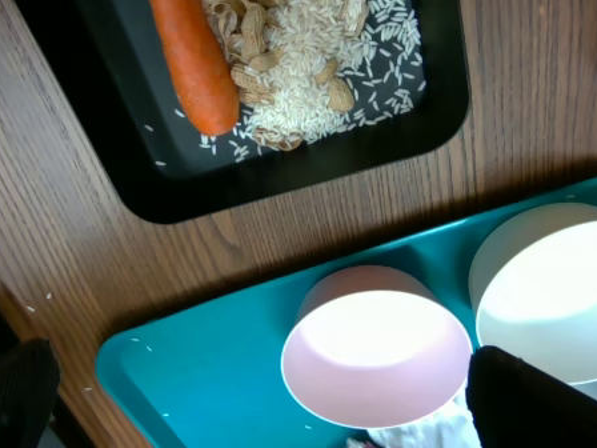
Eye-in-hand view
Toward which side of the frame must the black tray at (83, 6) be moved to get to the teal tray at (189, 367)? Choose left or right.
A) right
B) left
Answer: A) right
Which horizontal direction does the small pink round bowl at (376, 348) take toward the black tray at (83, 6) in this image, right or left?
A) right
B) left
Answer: B) left
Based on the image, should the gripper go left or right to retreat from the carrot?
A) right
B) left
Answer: A) right
